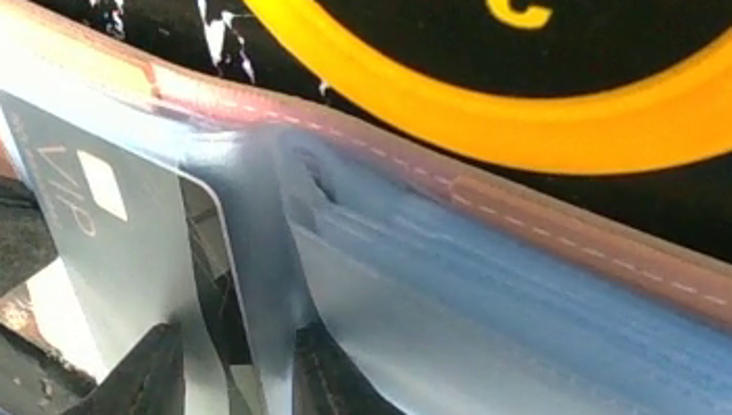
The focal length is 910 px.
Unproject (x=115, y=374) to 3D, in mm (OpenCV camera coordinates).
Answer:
(-32, 22, 113)

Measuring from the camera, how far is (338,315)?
0.126m

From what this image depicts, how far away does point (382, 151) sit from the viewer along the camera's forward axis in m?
0.107

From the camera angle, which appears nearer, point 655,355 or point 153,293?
point 655,355

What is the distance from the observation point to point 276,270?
0.125m

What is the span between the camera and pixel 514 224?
10.3cm

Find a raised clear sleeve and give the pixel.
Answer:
[247,267]

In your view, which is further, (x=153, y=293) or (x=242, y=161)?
(x=153, y=293)

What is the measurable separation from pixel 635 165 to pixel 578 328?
0.037 meters

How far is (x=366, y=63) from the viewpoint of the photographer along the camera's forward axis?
0.244ft

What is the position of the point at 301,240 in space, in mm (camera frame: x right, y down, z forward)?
(-9, 4, 120)

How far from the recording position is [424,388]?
0.125 meters

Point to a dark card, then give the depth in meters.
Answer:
(80, 215), 0.147 meters

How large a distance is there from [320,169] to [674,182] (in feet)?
0.132

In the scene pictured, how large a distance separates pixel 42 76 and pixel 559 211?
79 millimetres

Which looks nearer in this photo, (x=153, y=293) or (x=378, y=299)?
(x=378, y=299)

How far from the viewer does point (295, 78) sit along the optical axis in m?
0.112

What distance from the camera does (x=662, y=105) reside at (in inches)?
2.50
